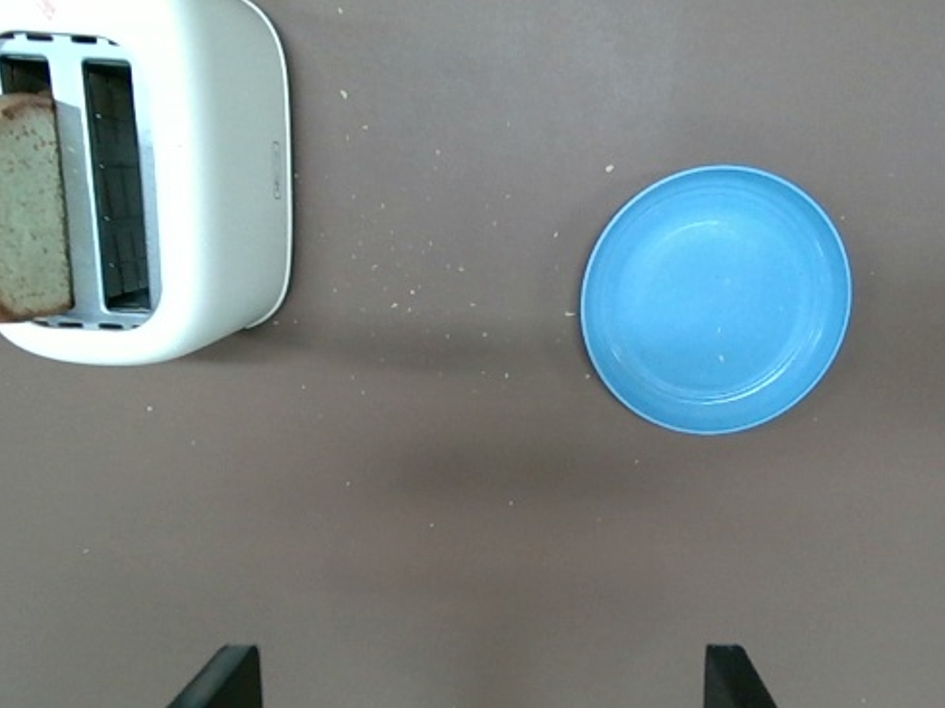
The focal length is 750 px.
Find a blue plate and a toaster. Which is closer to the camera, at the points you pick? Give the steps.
Blue plate: at (717, 291), depth ≈ 56.0 cm
Toaster: at (163, 68), depth ≈ 37.6 cm
Compare the depths: 37.6 < 56.0
Closer to the camera: toaster
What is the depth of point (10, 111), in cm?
35.0
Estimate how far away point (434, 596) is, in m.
0.635
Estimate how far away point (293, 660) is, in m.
0.651
